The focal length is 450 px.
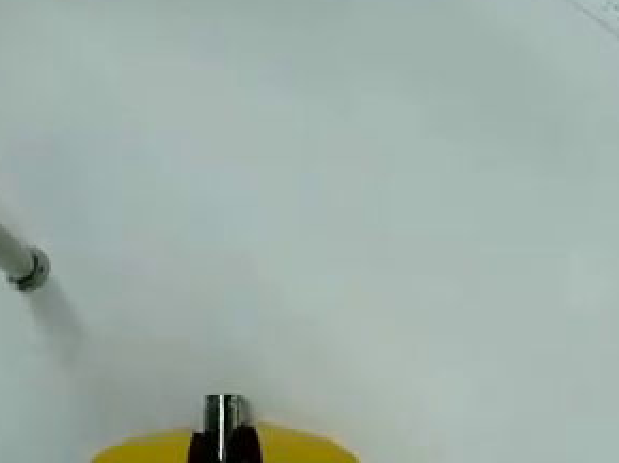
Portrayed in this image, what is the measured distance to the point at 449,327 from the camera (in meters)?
0.14

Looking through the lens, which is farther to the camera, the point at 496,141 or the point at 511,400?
the point at 496,141

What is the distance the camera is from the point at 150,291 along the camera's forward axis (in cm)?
13.9

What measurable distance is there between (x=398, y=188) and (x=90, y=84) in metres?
0.14

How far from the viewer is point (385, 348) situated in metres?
0.14

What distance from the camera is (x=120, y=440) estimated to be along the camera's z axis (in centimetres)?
11.7

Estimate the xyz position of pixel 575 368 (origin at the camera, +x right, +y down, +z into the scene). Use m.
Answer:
(0.096, 0.046, 0.134)

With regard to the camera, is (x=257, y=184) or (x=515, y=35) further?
(x=515, y=35)

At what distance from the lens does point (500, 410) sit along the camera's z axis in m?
0.13

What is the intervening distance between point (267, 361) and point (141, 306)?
44 mm

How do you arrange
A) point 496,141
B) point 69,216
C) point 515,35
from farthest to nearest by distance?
1. point 515,35
2. point 496,141
3. point 69,216

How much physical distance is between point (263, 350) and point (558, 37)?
0.753ft

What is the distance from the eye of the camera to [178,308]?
0.14 meters

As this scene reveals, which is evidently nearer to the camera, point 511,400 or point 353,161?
point 511,400

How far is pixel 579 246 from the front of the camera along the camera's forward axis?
155mm

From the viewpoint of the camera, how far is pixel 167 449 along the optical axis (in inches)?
3.47

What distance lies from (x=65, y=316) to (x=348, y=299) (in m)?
0.09

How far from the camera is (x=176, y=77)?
0.18 meters

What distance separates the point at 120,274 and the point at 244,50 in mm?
114

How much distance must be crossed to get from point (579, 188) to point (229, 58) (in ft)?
0.53

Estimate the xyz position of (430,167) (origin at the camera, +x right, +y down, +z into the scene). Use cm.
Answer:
(4.6, -2.4, 16.7)

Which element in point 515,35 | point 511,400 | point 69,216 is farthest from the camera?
point 515,35

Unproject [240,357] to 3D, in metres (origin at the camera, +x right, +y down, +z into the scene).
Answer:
(-0.020, 0.038, 0.132)
